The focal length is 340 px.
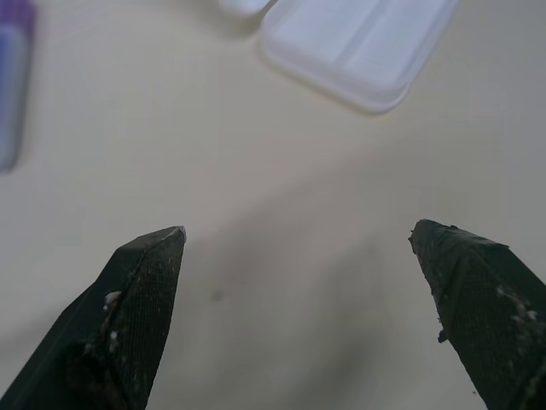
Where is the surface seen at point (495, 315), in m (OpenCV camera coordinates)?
(0.044, 0.022, 0.066)

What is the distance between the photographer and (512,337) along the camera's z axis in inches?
2.44

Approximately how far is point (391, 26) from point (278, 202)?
127 millimetres

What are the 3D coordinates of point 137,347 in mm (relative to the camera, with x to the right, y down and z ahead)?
(-27, 28, 67)

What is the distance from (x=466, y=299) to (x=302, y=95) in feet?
0.463

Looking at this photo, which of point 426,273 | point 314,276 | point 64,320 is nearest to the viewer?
point 64,320

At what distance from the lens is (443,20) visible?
0.681 ft

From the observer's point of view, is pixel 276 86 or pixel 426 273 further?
pixel 276 86

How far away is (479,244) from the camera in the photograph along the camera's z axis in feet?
0.247

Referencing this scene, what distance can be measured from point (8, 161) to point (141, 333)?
0.491ft

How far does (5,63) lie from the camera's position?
0.181 metres

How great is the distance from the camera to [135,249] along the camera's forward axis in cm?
7.6

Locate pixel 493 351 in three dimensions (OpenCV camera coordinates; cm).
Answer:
(4.4, 2.9, 6.7)

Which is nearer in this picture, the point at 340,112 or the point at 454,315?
the point at 454,315

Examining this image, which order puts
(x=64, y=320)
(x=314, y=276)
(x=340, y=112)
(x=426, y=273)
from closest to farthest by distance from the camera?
(x=64, y=320) → (x=426, y=273) → (x=314, y=276) → (x=340, y=112)

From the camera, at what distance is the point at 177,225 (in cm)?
14.8

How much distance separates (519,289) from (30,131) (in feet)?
0.699

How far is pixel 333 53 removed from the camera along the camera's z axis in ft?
0.607

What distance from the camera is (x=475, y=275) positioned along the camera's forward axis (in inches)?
2.84

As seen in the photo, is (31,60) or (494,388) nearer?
(494,388)

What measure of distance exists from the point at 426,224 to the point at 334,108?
0.105 m

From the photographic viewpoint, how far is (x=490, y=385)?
0.067 meters

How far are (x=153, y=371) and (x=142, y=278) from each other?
0.022m
